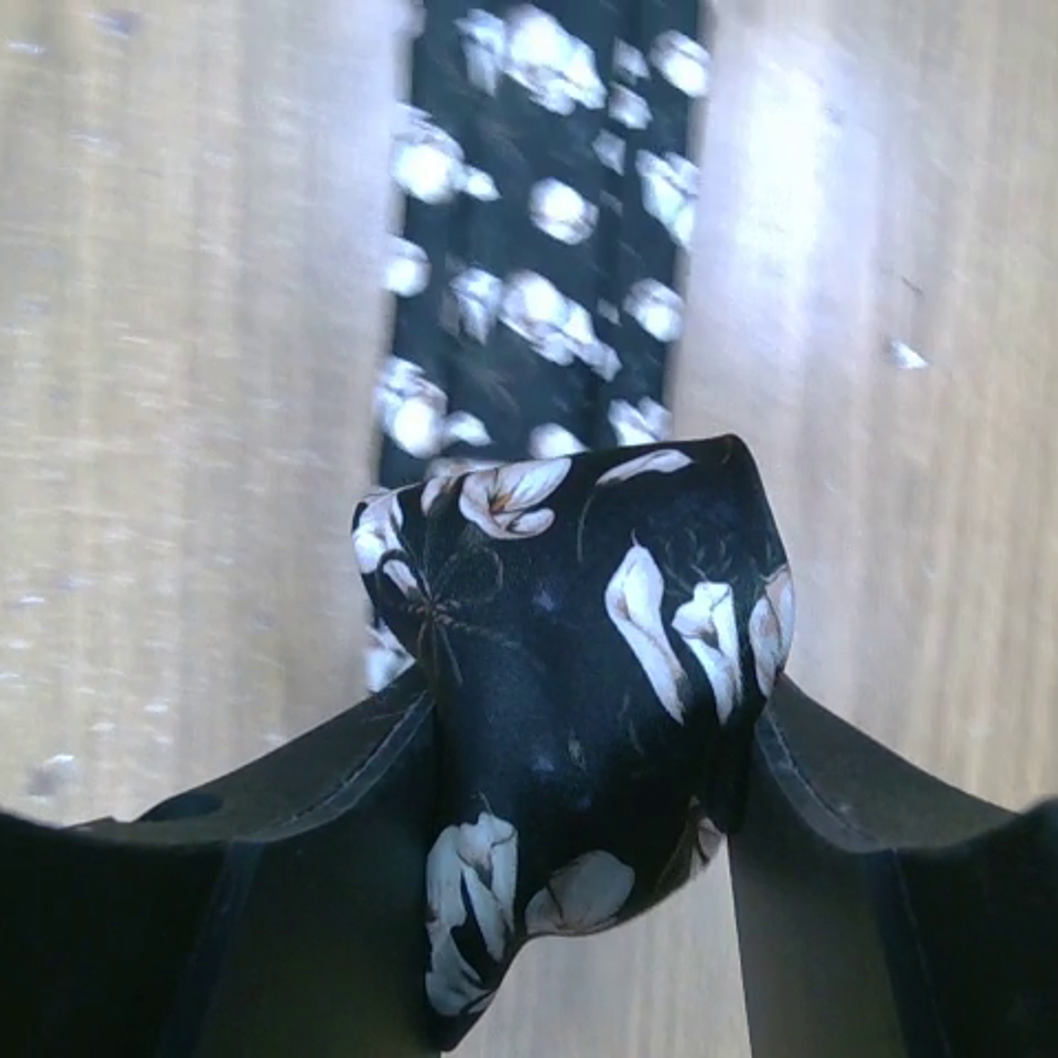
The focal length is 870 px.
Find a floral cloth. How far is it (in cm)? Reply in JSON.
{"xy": [594, 607], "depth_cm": 9.7}
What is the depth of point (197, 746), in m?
0.20
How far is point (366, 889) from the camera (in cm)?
7.2
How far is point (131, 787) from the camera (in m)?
0.19
